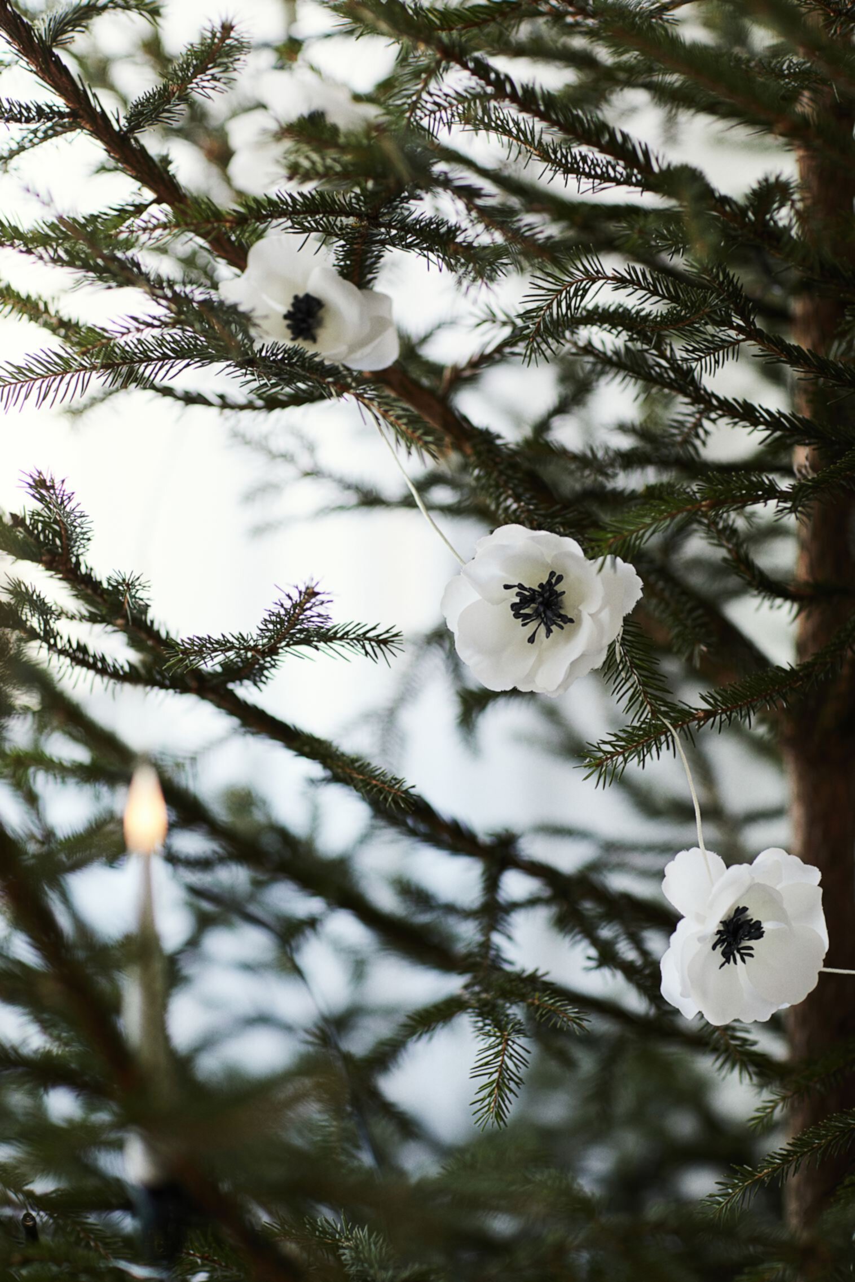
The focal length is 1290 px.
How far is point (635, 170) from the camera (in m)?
0.510
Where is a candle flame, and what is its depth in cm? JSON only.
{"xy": [145, 812], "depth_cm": 44.1}
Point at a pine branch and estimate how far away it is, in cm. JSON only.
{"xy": [278, 640], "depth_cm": 47.1}
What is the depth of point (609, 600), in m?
0.436
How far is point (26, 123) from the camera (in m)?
0.460
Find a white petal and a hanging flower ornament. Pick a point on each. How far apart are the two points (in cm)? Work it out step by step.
White petal: at (677, 967), depth ~ 43.8 cm
Hanging flower ornament: at (537, 610), depth ~ 45.0 cm
Difference across the image ~ 13.0 cm
Depth difference = 45.0 - 43.8 = 1.2 cm
Straight-line distance = sqrt(difference across the image**2 + depth difference**2) = sqrt(13.0**2 + 1.2**2) = 13.1 cm
